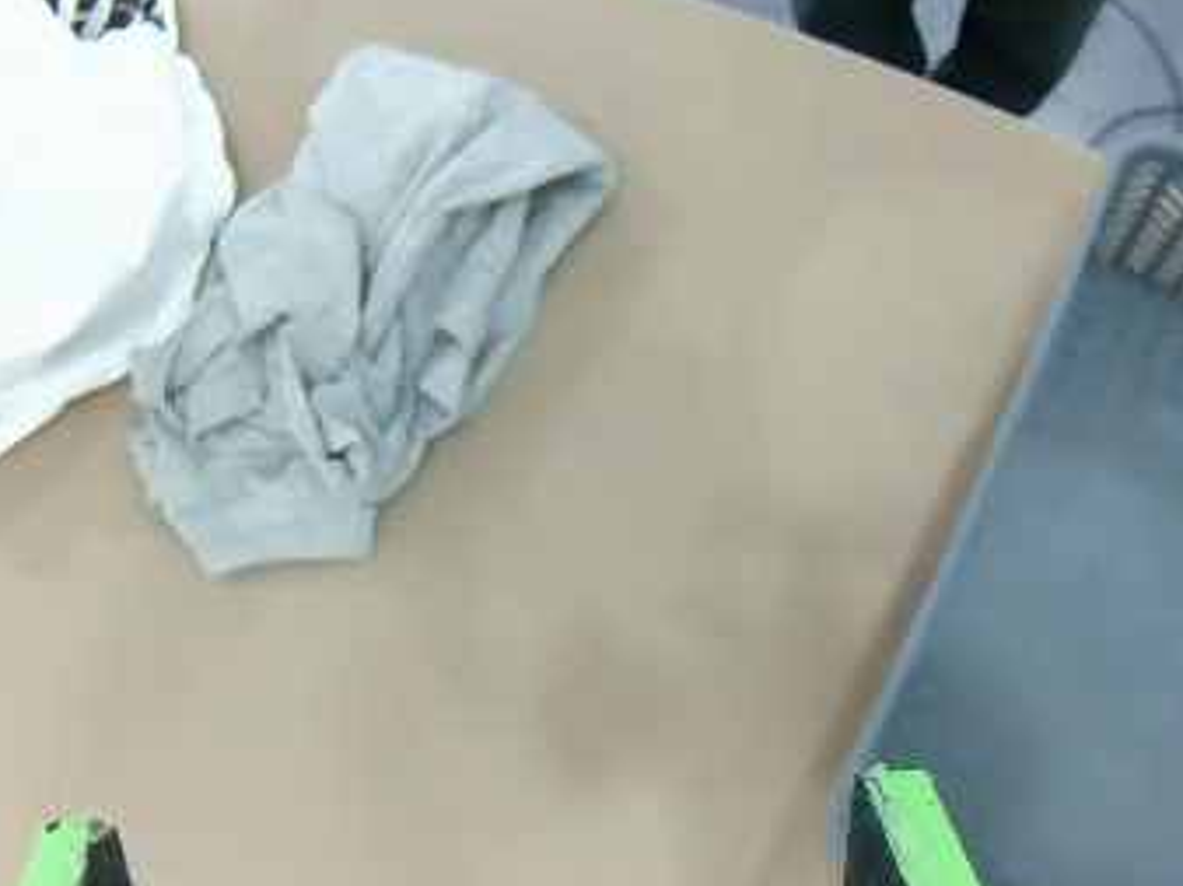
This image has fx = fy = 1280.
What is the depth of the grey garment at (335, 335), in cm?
60.4
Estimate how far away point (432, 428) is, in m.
0.57
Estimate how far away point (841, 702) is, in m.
0.55
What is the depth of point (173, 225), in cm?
58.3
